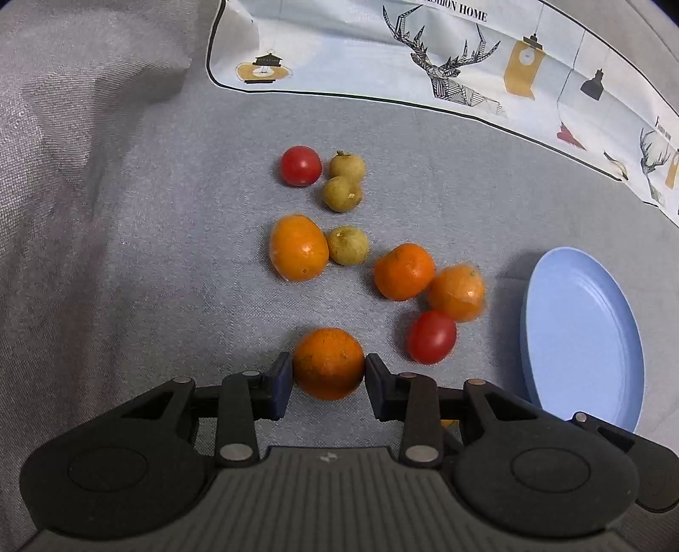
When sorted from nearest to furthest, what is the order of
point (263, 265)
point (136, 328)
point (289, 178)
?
point (136, 328) < point (263, 265) < point (289, 178)

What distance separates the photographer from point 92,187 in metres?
0.134

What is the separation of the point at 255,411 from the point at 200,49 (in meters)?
0.278

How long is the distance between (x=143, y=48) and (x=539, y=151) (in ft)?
1.470

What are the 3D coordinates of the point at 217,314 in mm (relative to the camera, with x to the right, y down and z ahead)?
(-69, 19, 182)

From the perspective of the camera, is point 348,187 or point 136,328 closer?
point 136,328

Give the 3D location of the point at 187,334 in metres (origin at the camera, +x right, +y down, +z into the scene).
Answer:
(-0.086, 0.031, 0.173)

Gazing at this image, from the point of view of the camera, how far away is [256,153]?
0.793 feet

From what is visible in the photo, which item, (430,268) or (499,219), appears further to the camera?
(499,219)

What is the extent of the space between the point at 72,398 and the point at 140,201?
14.0 centimetres

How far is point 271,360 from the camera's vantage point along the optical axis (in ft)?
0.582

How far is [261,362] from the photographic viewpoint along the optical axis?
17.6cm

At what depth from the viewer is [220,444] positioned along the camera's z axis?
62 millimetres

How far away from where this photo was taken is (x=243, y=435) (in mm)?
67

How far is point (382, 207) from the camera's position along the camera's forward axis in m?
0.240

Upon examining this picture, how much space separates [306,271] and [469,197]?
179mm

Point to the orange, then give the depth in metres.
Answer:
(328, 363), 0.138 metres

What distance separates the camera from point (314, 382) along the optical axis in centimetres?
13.9
